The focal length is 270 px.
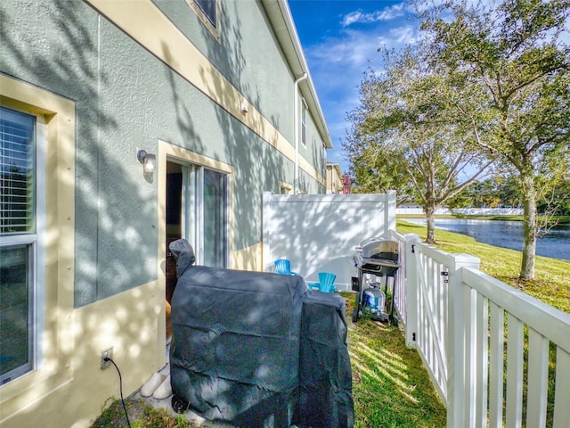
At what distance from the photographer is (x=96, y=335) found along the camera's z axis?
90.9 inches

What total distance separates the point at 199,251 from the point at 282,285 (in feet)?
7.10

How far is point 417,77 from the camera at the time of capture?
8086 mm

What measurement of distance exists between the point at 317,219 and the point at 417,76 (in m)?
5.85

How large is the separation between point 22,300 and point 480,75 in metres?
8.75

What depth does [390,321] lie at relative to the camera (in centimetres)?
420

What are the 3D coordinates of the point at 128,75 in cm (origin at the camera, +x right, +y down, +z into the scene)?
(-152, -135, 262)

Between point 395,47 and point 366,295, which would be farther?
point 395,47

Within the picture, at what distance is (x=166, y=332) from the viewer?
338 centimetres

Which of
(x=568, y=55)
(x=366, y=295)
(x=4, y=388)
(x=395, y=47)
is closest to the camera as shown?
(x=4, y=388)

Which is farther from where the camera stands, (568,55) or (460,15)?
(460,15)

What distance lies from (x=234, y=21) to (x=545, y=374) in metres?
6.15

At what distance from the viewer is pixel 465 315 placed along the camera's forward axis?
1950 mm

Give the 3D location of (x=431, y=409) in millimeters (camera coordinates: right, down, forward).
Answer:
(1344, 1793, 2465)

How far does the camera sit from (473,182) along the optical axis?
1278 centimetres

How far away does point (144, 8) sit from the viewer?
9.23 ft

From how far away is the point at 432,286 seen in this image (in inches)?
110

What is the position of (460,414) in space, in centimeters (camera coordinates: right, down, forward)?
(132, 150, 202)

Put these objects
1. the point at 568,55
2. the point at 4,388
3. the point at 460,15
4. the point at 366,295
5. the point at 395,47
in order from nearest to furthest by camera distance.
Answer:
the point at 4,388, the point at 366,295, the point at 568,55, the point at 460,15, the point at 395,47

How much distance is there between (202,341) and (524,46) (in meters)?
8.21

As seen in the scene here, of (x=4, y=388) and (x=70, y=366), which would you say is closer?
(x=4, y=388)

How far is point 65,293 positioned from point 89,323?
0.36 m

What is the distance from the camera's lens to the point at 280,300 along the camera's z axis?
2.05m
